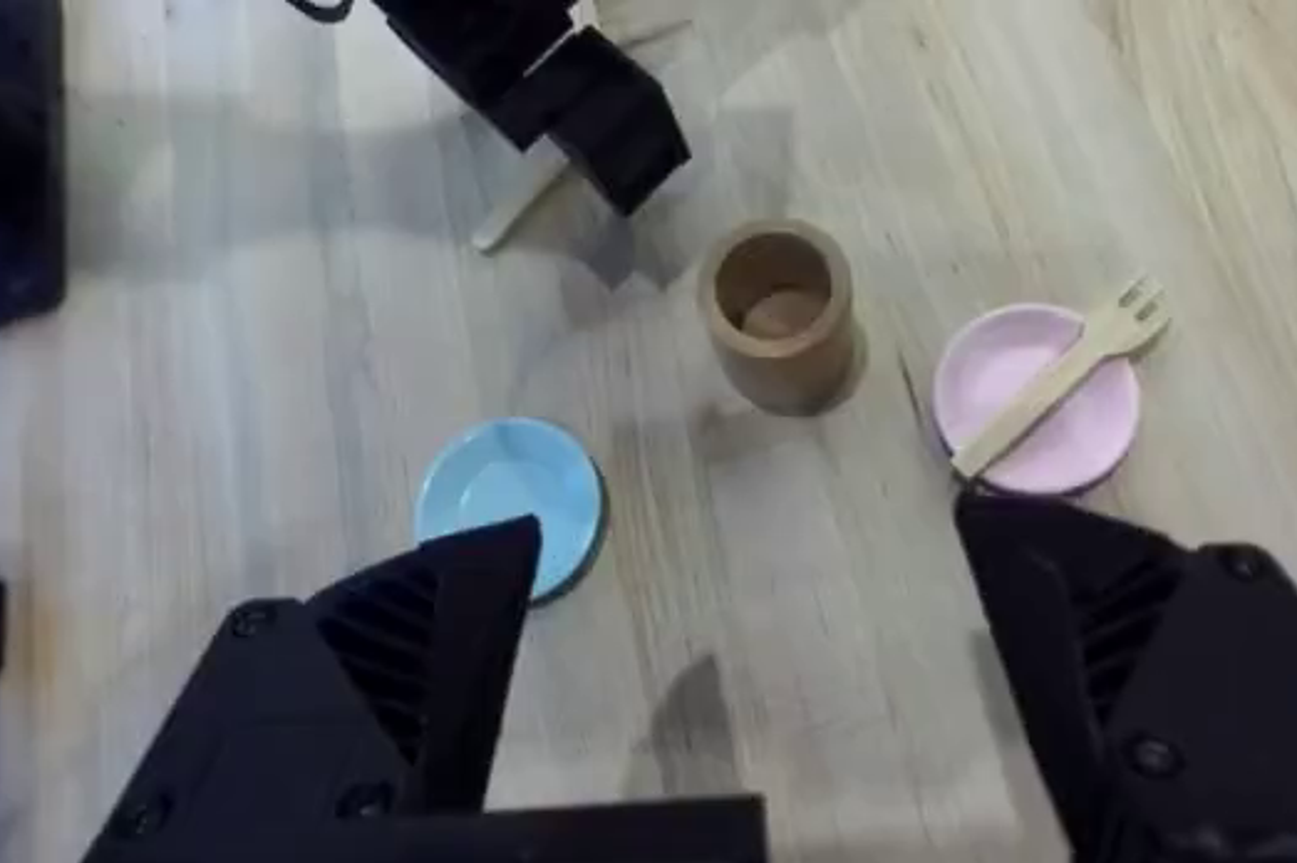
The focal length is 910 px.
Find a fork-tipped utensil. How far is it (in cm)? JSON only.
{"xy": [1060, 380], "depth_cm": 35.6}
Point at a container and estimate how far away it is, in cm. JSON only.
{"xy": [779, 308], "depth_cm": 38.1}
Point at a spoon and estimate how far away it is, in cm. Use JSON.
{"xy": [524, 204], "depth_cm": 42.5}
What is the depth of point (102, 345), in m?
0.435
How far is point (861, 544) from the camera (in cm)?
36.3
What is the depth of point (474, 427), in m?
0.387
